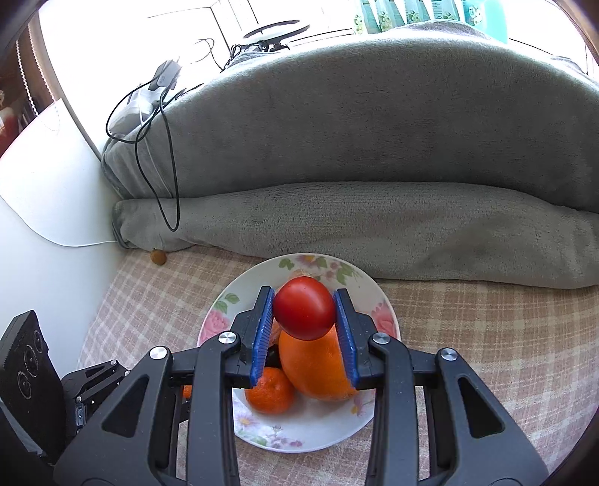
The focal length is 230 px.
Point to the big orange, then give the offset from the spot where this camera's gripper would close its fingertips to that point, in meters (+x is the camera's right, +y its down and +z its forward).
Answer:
[313, 371], offset (0.007, 0.045, -0.008)

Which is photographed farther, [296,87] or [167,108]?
[167,108]

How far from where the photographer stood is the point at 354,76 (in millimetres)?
133

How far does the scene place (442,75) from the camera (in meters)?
0.106

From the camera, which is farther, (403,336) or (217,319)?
(217,319)

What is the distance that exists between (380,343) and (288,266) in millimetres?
156

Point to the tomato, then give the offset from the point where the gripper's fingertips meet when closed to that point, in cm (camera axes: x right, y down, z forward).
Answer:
[304, 312], offset (0.1, -0.1, -2.8)

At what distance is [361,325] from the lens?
8.6 centimetres

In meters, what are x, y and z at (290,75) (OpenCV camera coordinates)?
(-0.008, -0.124, 0.147)

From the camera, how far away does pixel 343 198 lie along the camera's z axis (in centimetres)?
20.1

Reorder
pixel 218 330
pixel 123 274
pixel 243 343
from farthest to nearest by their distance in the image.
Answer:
pixel 123 274
pixel 218 330
pixel 243 343

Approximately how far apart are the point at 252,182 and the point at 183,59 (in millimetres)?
326

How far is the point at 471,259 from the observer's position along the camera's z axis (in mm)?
166

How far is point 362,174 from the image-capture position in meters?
0.199

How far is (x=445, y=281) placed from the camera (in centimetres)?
18.8

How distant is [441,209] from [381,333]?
13.3 centimetres

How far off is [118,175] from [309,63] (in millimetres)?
419

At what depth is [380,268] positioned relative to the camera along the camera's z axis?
7.97 inches

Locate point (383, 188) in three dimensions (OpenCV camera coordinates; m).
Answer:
(0.071, -0.041, 0.186)
